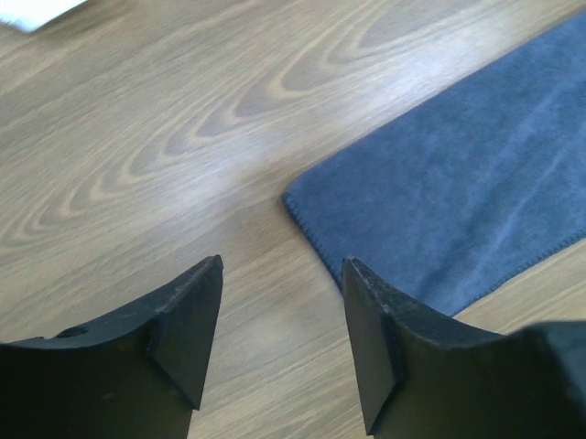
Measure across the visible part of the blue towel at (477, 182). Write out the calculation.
Physical size ~ 13.8 cm
Edges: (429, 100), (527, 267)
Size in the image = sqrt((527 - 429)**2 + (267 - 100)**2) = 194 px
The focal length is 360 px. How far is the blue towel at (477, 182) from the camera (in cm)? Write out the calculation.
Depth = focal length * physical size / size in the image = 360 * 13.8 / 194 = 25.6 cm
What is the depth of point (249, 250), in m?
0.24
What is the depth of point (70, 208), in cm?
22.9
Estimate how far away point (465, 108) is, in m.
0.24
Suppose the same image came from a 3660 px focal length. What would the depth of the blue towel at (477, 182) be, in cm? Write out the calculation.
Depth = focal length * physical size / size in the image = 3660 * 13.8 / 194 = 260.4 cm
